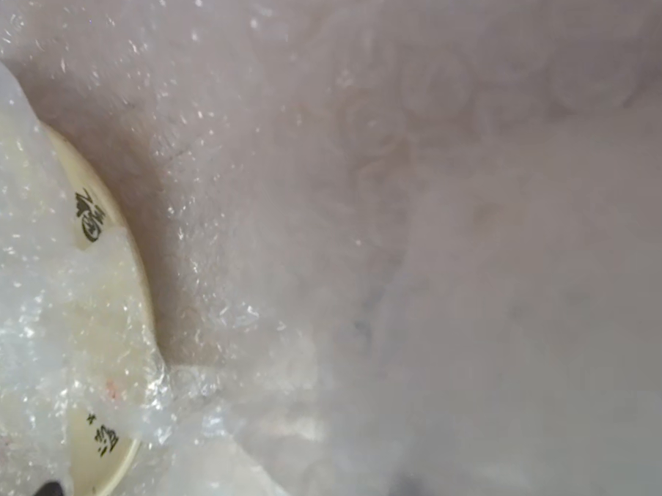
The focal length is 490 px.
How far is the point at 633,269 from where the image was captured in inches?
5.42

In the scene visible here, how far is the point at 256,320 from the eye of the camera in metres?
0.16

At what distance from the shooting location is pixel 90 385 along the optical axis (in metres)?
0.15

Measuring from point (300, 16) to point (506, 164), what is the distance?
0.218 ft

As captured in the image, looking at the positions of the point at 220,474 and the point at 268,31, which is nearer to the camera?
the point at 268,31

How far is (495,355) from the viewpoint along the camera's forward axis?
14.7 centimetres

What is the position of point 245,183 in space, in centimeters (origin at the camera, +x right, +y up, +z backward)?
(-2.7, 1.9, -15.1)

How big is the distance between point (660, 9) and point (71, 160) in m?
0.15

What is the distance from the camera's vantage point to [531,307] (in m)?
0.14

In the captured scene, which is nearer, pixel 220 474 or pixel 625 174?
pixel 625 174

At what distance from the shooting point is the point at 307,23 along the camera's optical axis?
5.55 inches

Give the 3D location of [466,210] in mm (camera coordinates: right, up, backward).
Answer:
(33, 9, -142)

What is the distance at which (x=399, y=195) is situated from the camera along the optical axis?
14.4 centimetres

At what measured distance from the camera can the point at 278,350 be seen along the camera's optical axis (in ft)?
0.52

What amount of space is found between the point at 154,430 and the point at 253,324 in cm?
4.9

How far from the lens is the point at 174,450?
6.77 inches

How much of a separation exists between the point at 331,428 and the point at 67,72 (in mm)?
143

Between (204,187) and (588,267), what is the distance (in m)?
0.10

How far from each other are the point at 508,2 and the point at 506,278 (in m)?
0.06

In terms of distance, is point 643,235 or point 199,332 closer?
point 643,235

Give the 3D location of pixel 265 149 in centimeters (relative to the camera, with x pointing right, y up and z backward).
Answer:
(-2.1, 2.8, -14.8)
